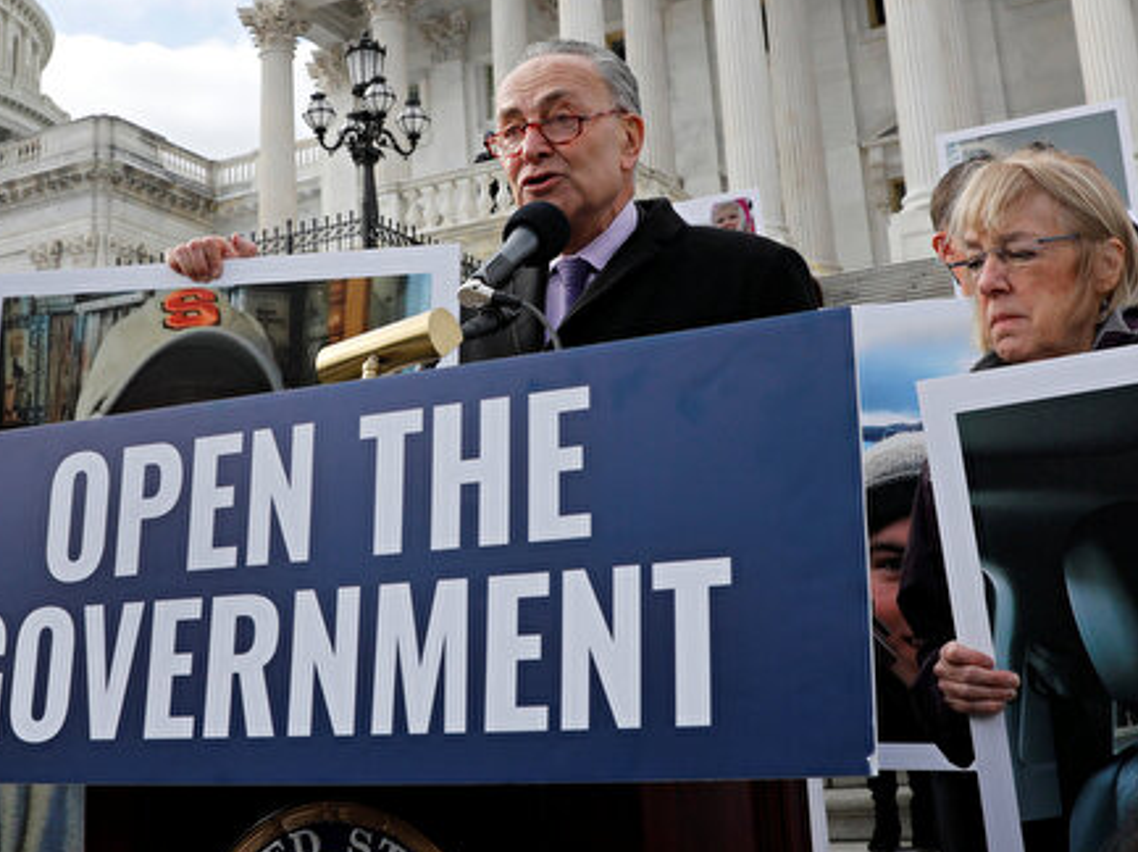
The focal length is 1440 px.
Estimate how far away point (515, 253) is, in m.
2.81
